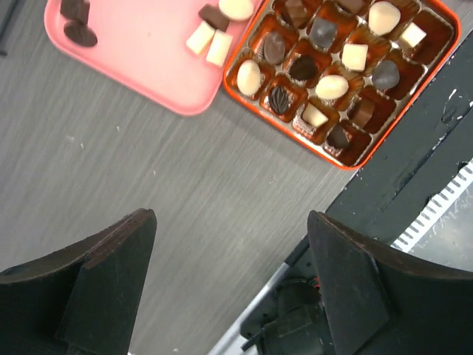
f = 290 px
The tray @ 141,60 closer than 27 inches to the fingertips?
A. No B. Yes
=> B.
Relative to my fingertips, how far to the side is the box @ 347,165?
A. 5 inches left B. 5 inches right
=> B.
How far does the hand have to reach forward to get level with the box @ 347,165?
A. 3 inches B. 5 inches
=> B.
